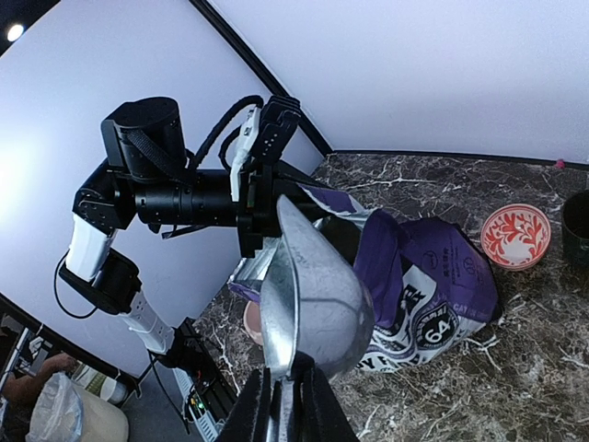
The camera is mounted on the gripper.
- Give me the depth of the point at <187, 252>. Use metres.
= 0.892
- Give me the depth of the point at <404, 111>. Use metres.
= 0.691
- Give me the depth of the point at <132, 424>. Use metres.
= 0.726
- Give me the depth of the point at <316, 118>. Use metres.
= 0.975
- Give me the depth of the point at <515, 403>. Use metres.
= 0.284
